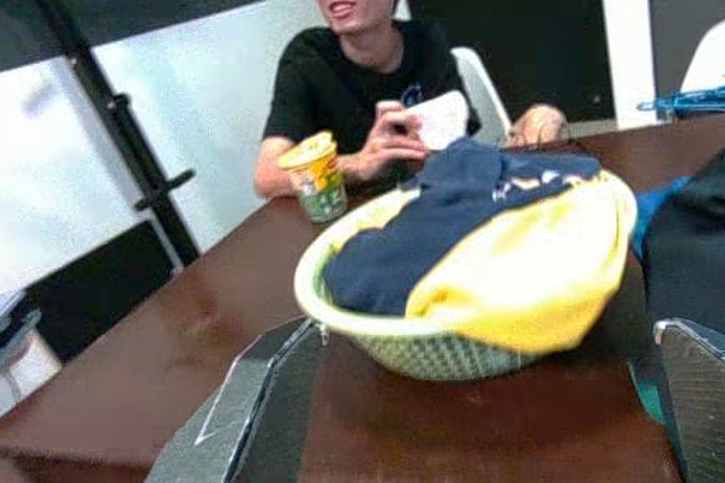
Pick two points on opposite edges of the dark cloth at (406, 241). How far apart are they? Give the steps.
Real span ≈ 19.6 cm
Edges: (330, 297), (528, 154)
Span in the image = √((528 - 330)² + (297 - 154)²) = 244 px
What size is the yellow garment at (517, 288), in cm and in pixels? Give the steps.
Real span ≈ 11.8 cm
Edges: (438, 321), (627, 243)
Span in the image = √((627 - 438)² + (321 - 243)²) = 204 px
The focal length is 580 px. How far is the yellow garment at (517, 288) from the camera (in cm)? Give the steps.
Depth = focal length · real span / span in the image = 580 · 11.8 / 204 = 33.5 cm
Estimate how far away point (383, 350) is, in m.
0.378
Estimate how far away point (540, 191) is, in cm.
40.1
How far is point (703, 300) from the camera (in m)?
0.326
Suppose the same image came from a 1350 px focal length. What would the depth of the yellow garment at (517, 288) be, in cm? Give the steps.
Depth = focal length · real span / span in the image = 1350 · 11.8 / 204 = 78.1 cm
